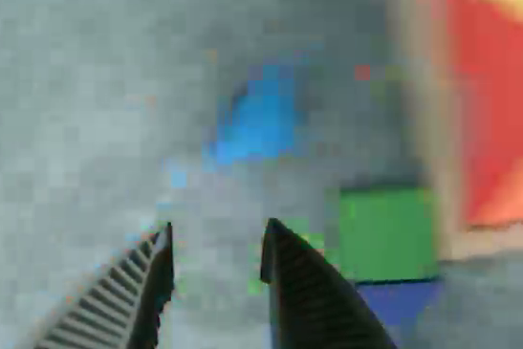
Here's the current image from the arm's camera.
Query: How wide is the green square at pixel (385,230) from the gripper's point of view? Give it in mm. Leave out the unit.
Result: 36
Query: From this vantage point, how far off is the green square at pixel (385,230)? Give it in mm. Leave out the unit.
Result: 167
